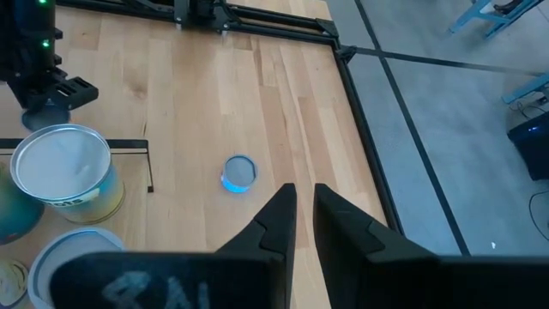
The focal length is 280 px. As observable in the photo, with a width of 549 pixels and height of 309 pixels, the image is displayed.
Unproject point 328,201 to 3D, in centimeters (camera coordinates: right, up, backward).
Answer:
(1.8, -1.5, -9.2)

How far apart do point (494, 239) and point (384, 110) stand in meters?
1.15

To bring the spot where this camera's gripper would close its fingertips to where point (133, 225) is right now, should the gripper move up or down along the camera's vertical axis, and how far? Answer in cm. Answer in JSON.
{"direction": "down", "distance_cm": 6.1}

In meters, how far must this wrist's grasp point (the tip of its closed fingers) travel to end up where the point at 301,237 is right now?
0.44

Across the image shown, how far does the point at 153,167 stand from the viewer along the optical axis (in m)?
0.49

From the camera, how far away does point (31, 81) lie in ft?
1.24

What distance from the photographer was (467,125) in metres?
2.37

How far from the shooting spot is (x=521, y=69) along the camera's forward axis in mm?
3213

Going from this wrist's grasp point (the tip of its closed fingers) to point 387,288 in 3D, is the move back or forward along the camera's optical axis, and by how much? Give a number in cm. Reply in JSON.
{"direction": "back", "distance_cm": 5.9}

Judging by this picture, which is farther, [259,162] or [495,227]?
[495,227]

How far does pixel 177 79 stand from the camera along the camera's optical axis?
587mm

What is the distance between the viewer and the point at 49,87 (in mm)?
387

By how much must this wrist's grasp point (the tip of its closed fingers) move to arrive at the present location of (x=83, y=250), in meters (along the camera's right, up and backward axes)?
(-0.163, -0.058, -0.111)

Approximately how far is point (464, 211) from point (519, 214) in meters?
0.57

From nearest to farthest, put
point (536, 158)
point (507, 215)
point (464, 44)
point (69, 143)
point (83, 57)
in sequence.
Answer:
point (69, 143), point (83, 57), point (507, 215), point (536, 158), point (464, 44)

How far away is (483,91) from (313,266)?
3.09 meters

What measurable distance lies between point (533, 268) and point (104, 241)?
26.4 centimetres

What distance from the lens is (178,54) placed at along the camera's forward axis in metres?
0.62

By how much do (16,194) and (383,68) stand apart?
99.05 inches

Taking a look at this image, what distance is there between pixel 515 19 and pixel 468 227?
3.17 metres

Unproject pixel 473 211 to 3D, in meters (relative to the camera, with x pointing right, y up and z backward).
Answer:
(1.392, -0.404, -1.938)

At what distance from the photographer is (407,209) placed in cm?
172.6

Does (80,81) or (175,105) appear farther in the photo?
(175,105)

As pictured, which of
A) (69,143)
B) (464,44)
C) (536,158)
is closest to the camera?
(69,143)

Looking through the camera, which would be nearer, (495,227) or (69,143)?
(69,143)

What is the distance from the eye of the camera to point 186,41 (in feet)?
2.10

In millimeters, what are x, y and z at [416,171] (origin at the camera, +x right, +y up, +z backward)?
(986, -120, -1932)
